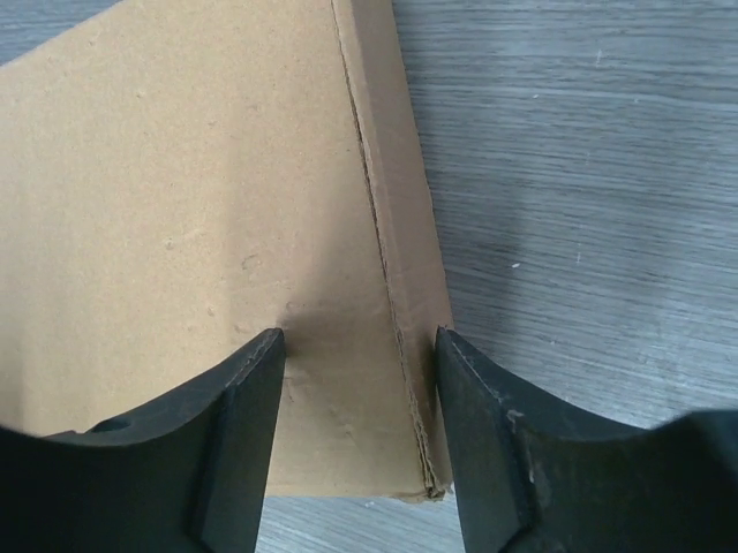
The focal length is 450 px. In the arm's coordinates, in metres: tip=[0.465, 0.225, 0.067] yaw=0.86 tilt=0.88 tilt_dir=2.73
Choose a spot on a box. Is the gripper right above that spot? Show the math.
Box: pixel (213, 179)
Going straight down, the gripper lands at: (356, 335)
Gap right in the image ~ -0.055 m
Gap up in the image ~ 0.054 m
Image right, in the arm's axes = (cos(yaw), sin(yaw)) = (cos(0.86), sin(0.86)) = (0.652, 0.758)
Image up, in the arm's axes = (-sin(yaw), cos(yaw)) = (-0.758, 0.652)
Move = gap right * image right + gap up * image up = -0.055 * (0.652, 0.758) + 0.054 * (-0.758, 0.652) = (-0.077, -0.006) m
New position = tip + move = (0.465, 0.225) + (-0.077, -0.006) = (0.388, 0.219) m
Distance to move = sqrt((-0.077)**2 + (-0.006)**2) = 0.077 m
Lined up (within 0.02 m)? 0.077 >= 0.02, so no
